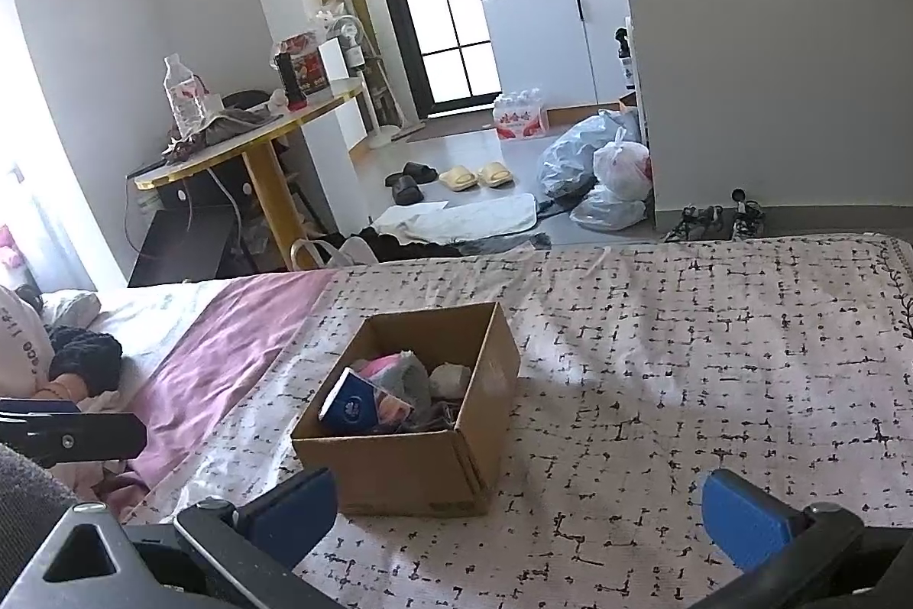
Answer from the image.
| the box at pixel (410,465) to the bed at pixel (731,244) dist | 0.53 meters |
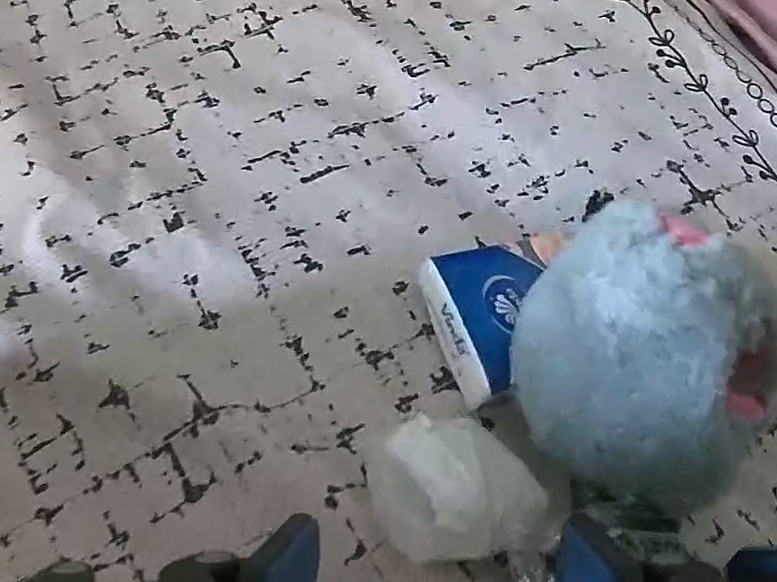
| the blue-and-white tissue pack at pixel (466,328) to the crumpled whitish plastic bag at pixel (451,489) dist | 0.06 meters |
